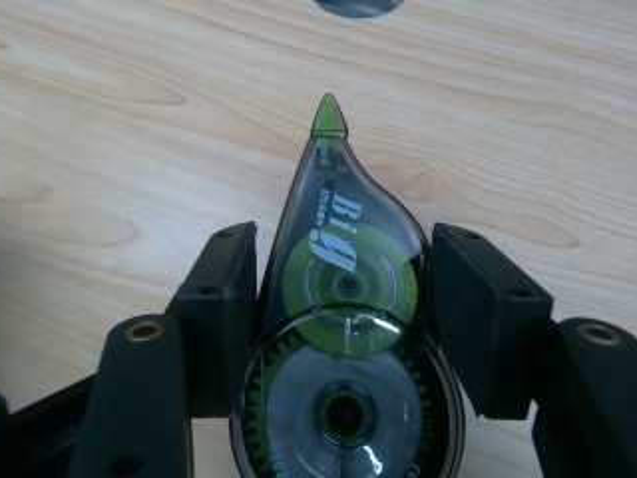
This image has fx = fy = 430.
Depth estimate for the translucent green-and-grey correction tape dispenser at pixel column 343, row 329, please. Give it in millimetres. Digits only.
79
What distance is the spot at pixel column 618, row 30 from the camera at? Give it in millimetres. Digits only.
208
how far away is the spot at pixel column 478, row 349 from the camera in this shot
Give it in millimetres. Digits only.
77
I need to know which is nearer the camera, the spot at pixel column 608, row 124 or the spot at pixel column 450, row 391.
spot at pixel column 450, row 391
